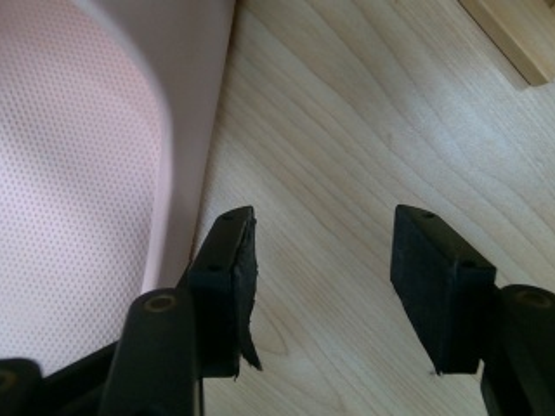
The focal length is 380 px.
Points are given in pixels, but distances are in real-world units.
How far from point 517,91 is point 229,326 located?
0.162 metres

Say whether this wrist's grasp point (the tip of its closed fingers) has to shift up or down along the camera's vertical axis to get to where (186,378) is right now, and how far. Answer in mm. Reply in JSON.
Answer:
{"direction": "down", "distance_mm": 18}

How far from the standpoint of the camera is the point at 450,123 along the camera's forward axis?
16.3 centimetres

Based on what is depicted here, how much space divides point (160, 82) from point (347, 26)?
0.285 feet

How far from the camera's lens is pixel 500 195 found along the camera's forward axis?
0.167 meters

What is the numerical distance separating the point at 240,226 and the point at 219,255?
16mm

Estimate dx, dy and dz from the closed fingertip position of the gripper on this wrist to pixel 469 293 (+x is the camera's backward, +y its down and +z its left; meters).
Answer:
(0.040, 0.010, -0.024)

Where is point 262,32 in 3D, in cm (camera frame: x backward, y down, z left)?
(-15.8, -7.4, 0.6)

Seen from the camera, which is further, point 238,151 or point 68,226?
point 238,151

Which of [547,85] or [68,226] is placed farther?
[547,85]

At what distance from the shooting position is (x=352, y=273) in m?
0.172

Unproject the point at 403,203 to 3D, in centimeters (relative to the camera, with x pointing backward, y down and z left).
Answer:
(-16.8, -0.2, -5.7)

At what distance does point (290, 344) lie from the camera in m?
0.176

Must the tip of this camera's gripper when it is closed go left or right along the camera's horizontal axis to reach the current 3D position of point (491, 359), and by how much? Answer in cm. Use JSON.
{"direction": "right", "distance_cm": 2.7}

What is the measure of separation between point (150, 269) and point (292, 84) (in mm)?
95

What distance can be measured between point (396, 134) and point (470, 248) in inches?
3.78

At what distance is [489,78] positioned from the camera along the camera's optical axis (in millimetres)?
160

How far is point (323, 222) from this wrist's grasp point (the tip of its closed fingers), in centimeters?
5.7

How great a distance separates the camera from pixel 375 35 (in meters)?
0.158

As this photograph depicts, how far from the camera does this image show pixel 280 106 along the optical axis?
0.162 meters

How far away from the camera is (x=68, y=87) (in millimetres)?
135

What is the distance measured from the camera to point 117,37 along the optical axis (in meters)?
0.100

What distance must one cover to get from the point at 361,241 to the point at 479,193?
5.8 cm

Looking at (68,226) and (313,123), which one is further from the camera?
(313,123)

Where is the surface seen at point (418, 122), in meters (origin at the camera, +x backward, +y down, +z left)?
(-0.163, -0.038, -0.062)
